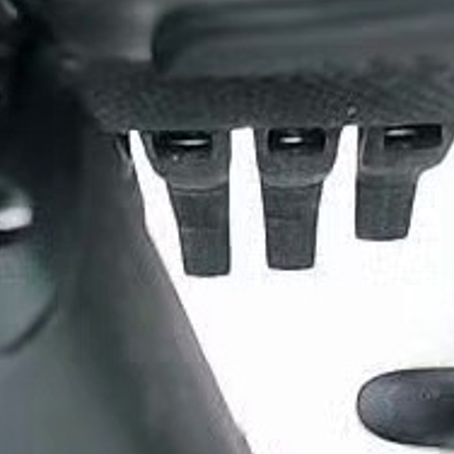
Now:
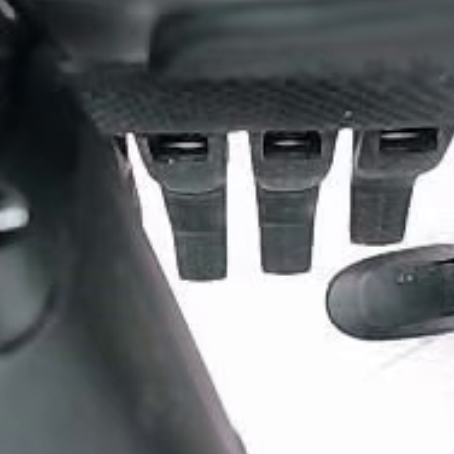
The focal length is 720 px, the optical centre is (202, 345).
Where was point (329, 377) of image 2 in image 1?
out of view
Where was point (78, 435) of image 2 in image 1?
on the gripper
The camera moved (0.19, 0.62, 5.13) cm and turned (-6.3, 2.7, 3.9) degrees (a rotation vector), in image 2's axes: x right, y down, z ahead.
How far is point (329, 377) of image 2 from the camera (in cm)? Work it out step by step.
In image 1: out of view, so can't triangulate
Depth ≈ 59.2 cm
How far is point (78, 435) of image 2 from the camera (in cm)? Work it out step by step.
In image 1: it moves with the camera, so can't triangulate
Depth ≈ 6.5 cm
